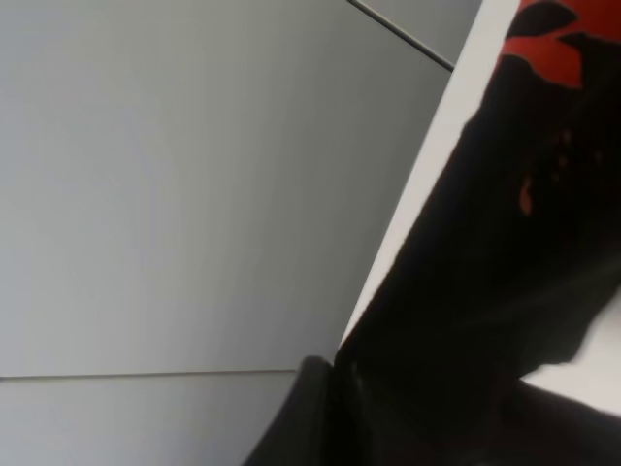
farther from camera (the spot at pixel (178,281) vs the spot at pixel (86,164)) ... spot at pixel (178,281)
shallower of the spot at pixel (100,323) and the spot at pixel (120,141) ... spot at pixel (120,141)
the spot at pixel (26,238) / the spot at pixel (120,141) distance (cm) ... 12.4
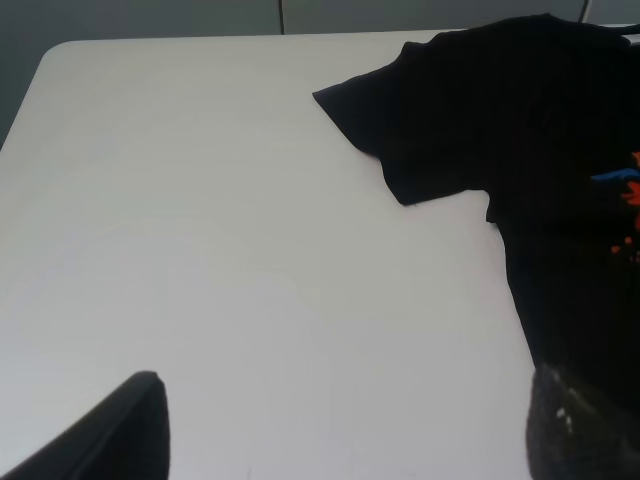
farther from camera (the spot at pixel (560,415) vs the spot at pixel (377,445)) ... spot at pixel (377,445)
shallower of the spot at pixel (609,30) and the spot at pixel (373,189) ... spot at pixel (373,189)
the spot at pixel (560,415) / the spot at pixel (102,202) distance (cm) ... 42.1
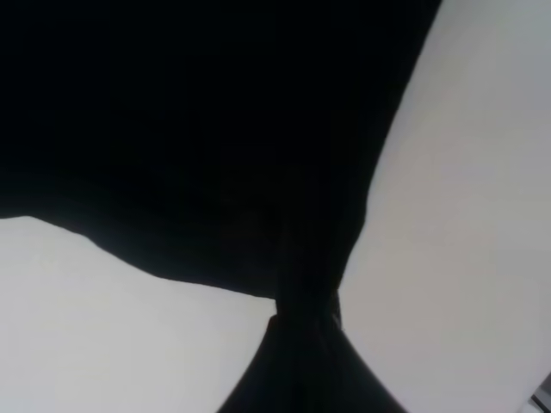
the spot at pixel (394,156) / the spot at pixel (402,194) distance (cm) ... 2.3
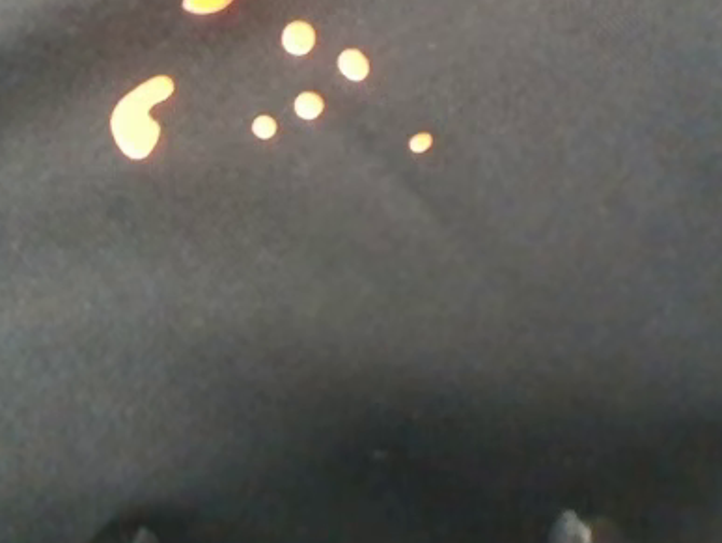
the spot at pixel (237,86) / the spot at pixel (394,530) distance (cm) ... 5.2
